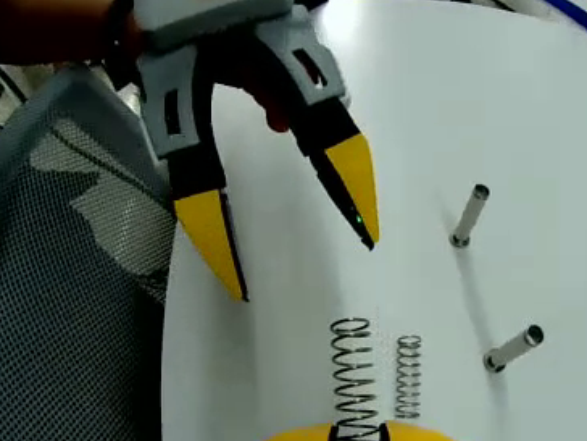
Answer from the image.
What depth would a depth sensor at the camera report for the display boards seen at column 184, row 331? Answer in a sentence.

I can't spot any display boards.

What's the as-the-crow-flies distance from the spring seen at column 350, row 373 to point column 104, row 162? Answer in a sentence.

The distance is about 261 mm.

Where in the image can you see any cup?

I'd need a view that shows the cup, and this one doesn't.

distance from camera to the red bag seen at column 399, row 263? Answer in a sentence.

No red bag in view, so I can't say.

